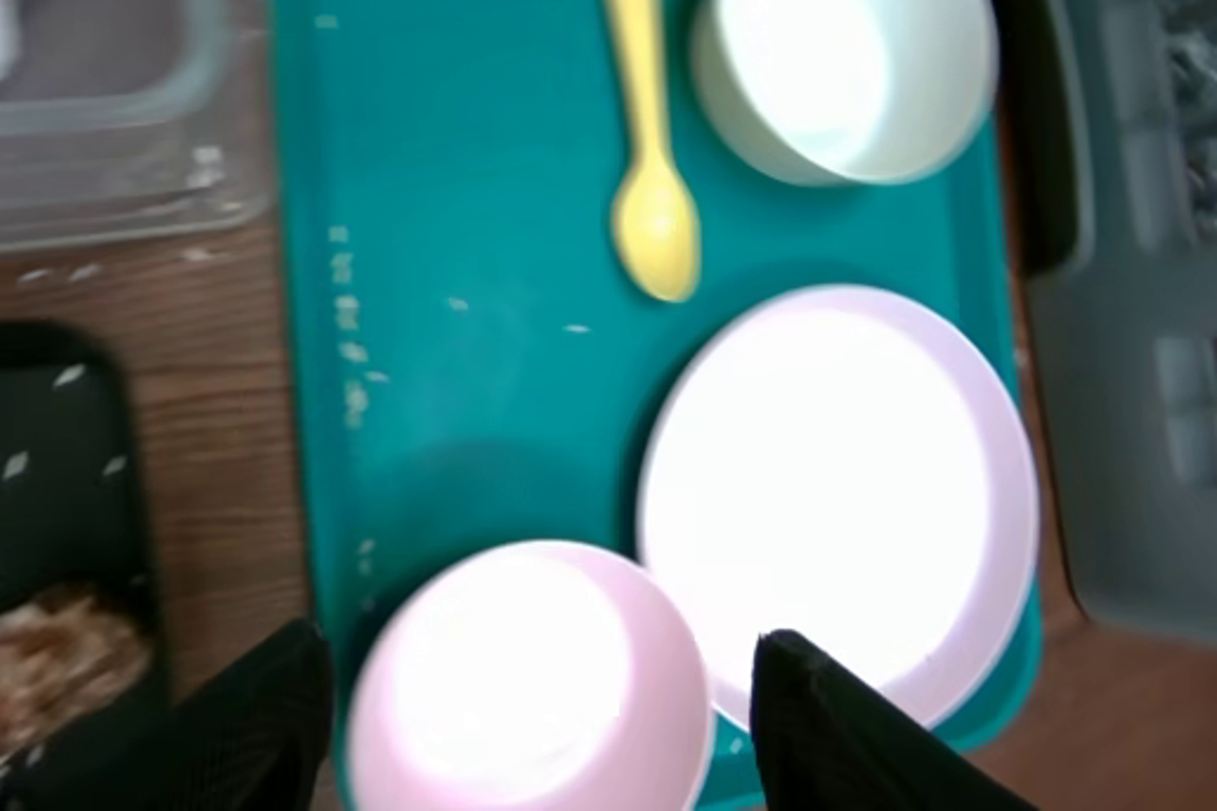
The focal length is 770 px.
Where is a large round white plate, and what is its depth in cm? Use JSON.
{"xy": [840, 488], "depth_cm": 32.6}
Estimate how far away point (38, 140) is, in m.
0.174
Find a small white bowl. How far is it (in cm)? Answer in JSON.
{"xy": [530, 708], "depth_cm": 27.8}
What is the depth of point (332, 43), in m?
0.280
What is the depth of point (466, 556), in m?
0.286
